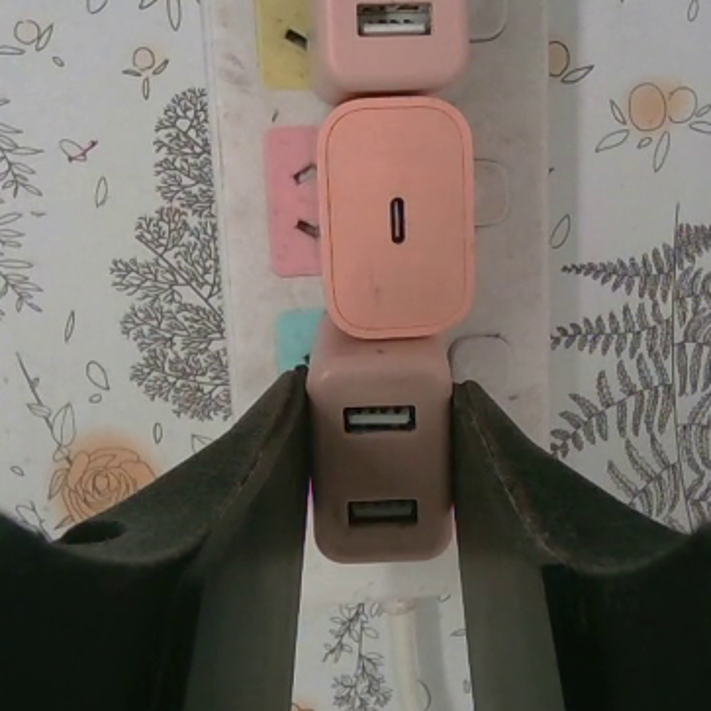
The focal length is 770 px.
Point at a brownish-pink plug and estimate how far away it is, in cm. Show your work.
Location: (382, 476)
Endpoints: (378, 341), (381, 560)
Size in the image = sqrt((381 - 378)^2 + (560 - 341)^2) = 219 px
Physical size ≈ 3.9 cm
Depth = focal length * physical size / size in the image = 770 * 3.9 / 219 = 13.7 cm
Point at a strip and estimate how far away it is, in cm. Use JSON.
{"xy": [516, 122], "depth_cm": 17.8}
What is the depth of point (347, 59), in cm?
12.6
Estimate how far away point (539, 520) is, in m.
0.079
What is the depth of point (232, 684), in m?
0.065
